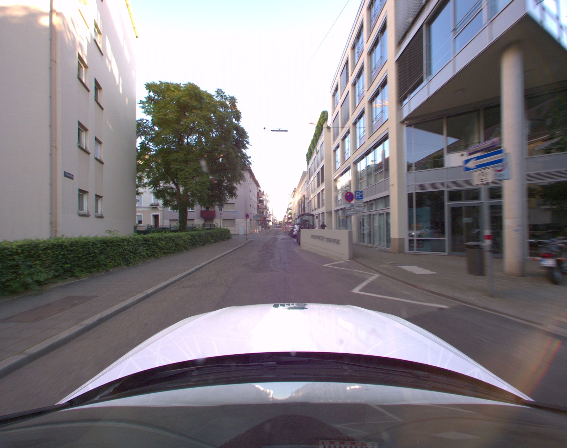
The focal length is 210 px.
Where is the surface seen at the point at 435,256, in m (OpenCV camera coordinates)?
(6.20, 1.41, 8.87)

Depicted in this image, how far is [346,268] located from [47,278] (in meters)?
8.32

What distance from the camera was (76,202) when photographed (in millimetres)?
8505

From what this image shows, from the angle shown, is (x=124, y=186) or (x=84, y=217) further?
(x=124, y=186)

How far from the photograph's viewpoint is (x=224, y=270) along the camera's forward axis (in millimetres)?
7234

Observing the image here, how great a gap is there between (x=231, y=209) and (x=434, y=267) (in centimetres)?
3423

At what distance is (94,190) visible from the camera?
1001cm

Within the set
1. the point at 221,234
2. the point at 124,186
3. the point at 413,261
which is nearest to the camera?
the point at 413,261

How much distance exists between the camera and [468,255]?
9049 millimetres

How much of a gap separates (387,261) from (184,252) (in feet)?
33.7

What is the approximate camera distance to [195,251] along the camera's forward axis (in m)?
12.1

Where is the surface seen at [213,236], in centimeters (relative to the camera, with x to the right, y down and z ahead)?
(-628, 114, 1803)

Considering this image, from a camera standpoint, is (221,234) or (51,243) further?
(221,234)

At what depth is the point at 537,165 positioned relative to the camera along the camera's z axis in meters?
8.27

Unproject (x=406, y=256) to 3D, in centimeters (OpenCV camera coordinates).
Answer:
(521, 144, 925)

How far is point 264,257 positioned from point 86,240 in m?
6.09

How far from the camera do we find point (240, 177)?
1742 centimetres

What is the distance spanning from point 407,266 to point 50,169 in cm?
1294

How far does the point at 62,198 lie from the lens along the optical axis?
7560mm

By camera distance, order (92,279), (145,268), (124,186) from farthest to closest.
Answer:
1. (124,186)
2. (145,268)
3. (92,279)

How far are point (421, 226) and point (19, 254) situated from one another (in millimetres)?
13650

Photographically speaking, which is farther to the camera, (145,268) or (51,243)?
(145,268)

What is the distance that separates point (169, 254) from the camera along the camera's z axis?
35.7 feet
